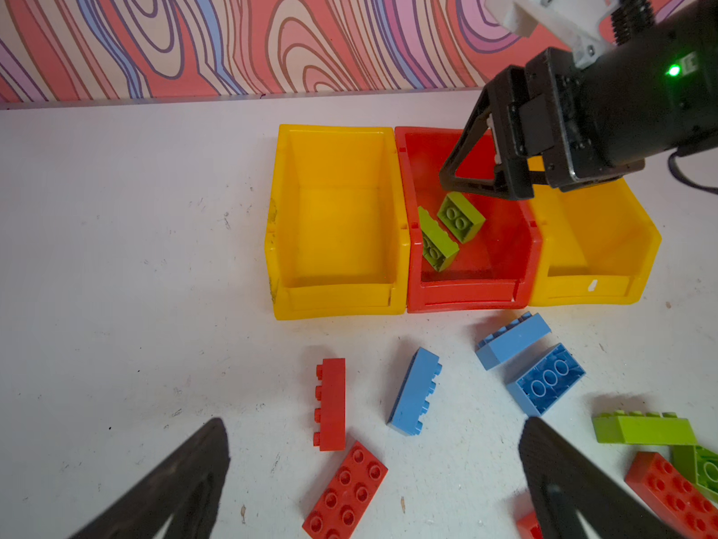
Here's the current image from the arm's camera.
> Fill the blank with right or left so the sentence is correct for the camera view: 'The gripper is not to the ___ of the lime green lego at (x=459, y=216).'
Right
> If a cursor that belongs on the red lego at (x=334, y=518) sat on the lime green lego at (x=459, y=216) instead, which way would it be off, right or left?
Right
